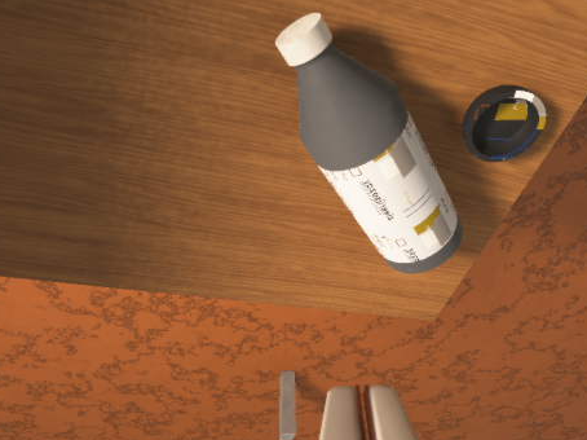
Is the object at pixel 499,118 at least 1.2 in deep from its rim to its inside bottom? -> No.
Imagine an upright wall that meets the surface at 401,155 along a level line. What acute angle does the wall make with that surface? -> 54 degrees.
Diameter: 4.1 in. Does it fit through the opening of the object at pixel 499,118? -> No.
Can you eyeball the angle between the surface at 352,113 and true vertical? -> 58 degrees.
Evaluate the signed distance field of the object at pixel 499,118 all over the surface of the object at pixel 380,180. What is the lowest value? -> 1.1 in.
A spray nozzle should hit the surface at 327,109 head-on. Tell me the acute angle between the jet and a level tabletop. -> 58 degrees.
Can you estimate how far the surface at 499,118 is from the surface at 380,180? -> 4.7 in.
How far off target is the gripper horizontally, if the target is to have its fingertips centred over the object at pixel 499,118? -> 6.0 in.
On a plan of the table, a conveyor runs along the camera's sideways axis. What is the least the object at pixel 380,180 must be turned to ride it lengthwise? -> 58 degrees.
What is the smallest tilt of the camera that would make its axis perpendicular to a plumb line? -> 49 degrees.
